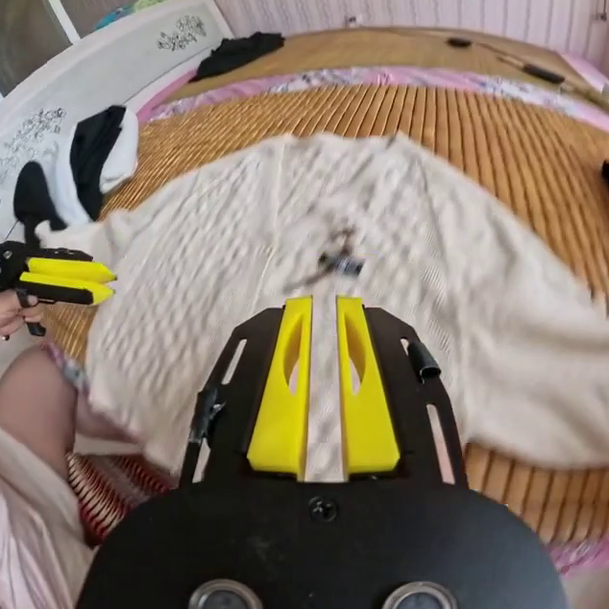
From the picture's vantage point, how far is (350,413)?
2.72 inches

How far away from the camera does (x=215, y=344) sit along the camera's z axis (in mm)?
290

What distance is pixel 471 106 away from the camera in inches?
16.34

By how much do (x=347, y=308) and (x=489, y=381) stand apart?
7.32 inches

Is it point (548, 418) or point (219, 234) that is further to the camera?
point (219, 234)

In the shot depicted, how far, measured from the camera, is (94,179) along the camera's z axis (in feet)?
1.671

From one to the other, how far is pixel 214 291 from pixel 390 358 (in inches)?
11.07

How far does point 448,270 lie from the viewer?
10.11 inches

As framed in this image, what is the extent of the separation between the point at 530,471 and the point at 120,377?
476 mm

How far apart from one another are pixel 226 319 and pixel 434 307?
0.733ft

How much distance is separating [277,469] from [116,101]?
153.2cm

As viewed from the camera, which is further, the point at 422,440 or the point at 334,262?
the point at 334,262

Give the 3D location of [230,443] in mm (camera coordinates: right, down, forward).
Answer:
(-20, 35, 63)

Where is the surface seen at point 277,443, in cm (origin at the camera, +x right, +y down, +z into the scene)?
(-0.7, 3.5, 6.3)

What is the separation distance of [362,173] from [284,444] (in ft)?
1.287

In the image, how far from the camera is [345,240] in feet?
1.011

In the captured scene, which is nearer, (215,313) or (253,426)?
(253,426)

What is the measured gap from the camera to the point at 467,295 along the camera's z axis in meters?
0.239

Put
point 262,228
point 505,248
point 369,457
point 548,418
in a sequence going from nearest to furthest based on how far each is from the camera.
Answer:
1. point 369,457
2. point 548,418
3. point 505,248
4. point 262,228

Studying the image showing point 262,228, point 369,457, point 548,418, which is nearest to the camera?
point 369,457

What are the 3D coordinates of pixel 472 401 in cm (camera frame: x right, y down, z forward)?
(14.5, 8.6, 19.9)

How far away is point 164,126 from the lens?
752mm

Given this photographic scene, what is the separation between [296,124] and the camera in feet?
1.644
